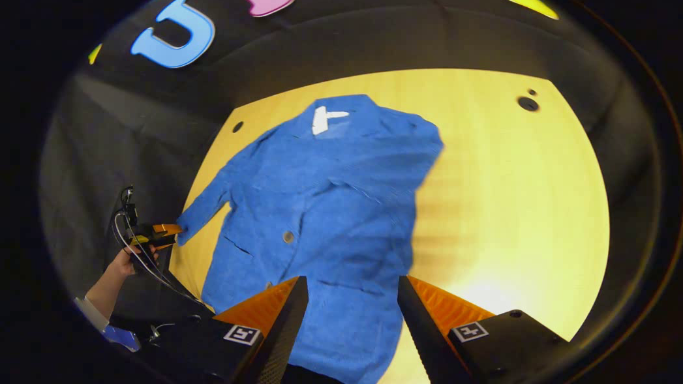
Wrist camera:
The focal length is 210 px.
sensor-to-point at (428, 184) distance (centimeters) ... 31
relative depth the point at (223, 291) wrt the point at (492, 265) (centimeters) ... 16
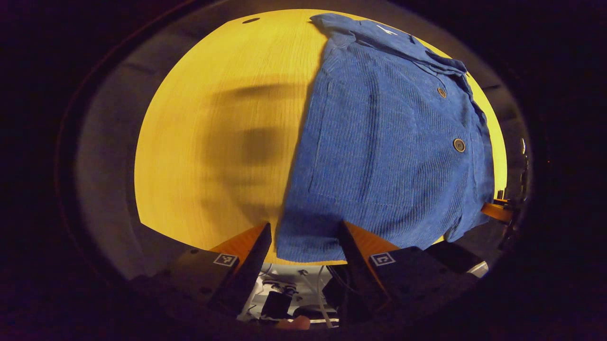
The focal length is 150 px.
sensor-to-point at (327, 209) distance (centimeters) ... 15
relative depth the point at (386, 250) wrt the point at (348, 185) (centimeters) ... -6
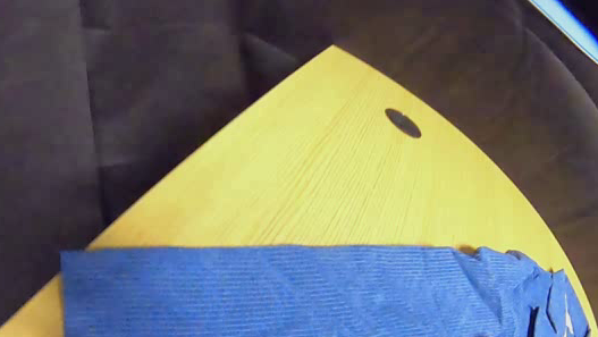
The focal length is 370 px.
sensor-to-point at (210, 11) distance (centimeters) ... 50
